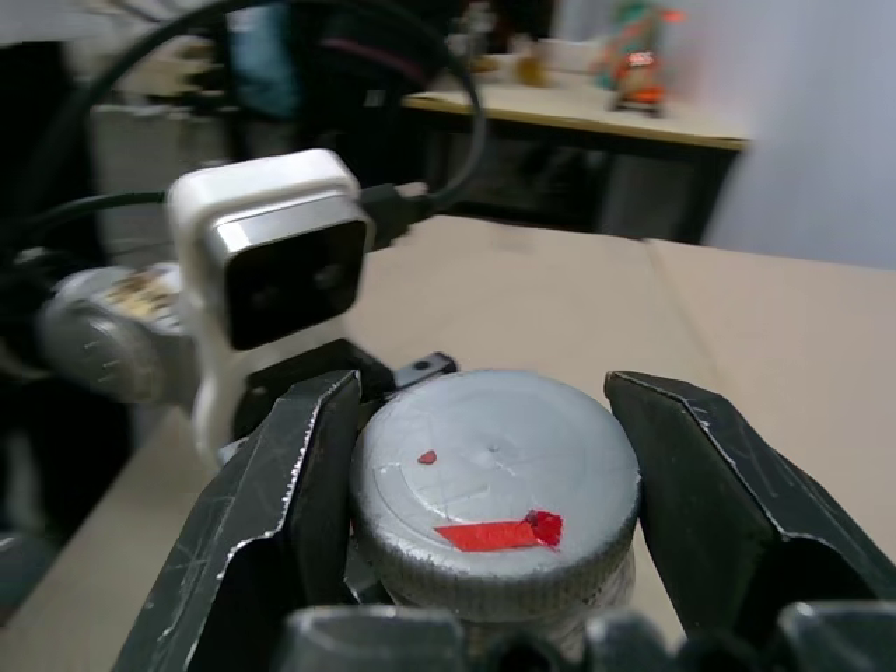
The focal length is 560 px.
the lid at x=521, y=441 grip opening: 42 mm
